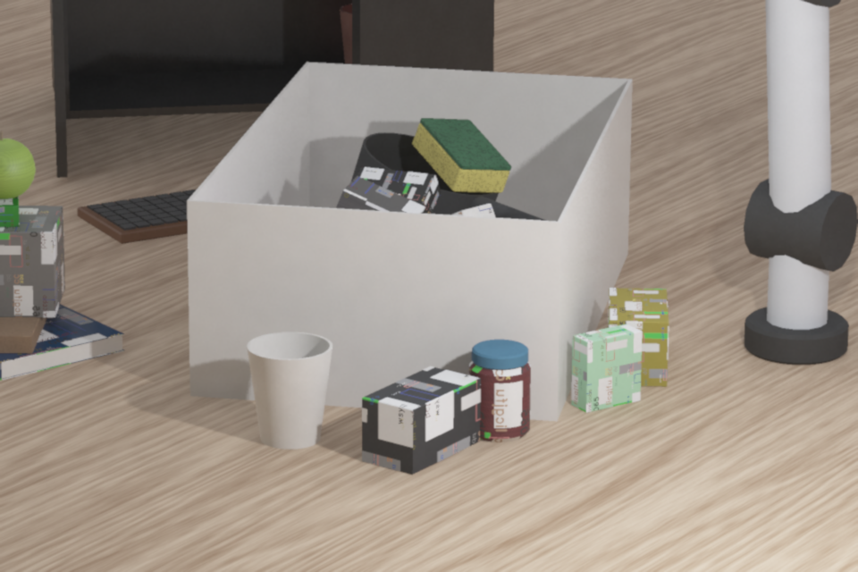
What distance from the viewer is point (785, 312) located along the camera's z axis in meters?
3.882

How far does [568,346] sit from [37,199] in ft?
3.201

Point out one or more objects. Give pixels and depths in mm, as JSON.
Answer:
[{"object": "box", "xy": [606, 368], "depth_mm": 3722}]

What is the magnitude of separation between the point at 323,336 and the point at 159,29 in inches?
54.49

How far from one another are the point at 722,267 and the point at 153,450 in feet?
2.951

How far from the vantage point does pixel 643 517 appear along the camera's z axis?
11.295 feet

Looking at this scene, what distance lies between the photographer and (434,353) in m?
3.701

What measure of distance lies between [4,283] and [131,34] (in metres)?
1.186

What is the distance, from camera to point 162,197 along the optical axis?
14.482 ft

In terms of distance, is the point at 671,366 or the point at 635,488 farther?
the point at 671,366

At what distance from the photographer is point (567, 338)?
3738 mm

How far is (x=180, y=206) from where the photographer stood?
4.378 m

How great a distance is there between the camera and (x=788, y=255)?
12.659 feet

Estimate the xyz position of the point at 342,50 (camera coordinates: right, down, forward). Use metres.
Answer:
(-0.125, -0.342, 5.064)

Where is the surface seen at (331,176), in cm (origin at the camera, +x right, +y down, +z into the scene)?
(-12.0, -13.5, 429.5)

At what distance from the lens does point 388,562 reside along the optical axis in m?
3.328

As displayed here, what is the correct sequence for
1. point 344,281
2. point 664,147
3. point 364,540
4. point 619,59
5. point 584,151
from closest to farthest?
point 364,540 → point 344,281 → point 584,151 → point 664,147 → point 619,59
